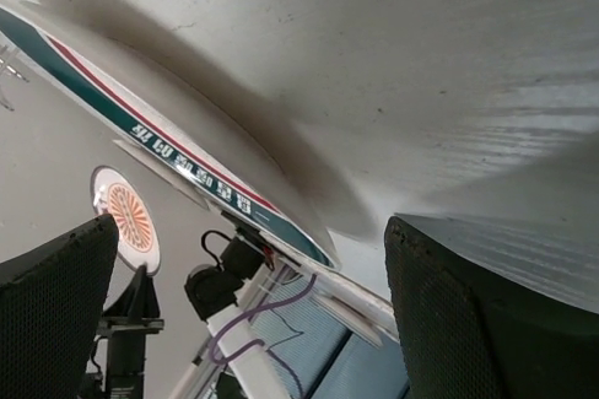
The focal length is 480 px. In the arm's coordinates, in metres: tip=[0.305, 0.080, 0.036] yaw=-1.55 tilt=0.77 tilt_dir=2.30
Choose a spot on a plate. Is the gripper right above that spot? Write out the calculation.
Plate: at (173, 109)
Going straight down, the gripper lands at: (274, 193)
Error right in the picture ≈ -0.035 m
Error up in the picture ≈ 0.023 m
Picture right, in the arm's axes = (cos(yaw), sin(yaw)) = (cos(-1.55), sin(-1.55)) = (0.021, -1.000)
Picture up, in the arm's axes = (-sin(yaw), cos(yaw)) = (1.000, 0.021)
Move = error right × picture right + error up × picture up = -0.035 × (0.021, -1.000) + 0.023 × (1.000, 0.021) = (0.022, 0.035) m
Goal = tip + move = (0.305, 0.080) + (0.022, 0.035) = (0.327, 0.115) m
Length of the move = √(0.022² + 0.035²) = 0.041 m
Lined up (within 0.02 m)? 0.041 ≥ 0.02, so no
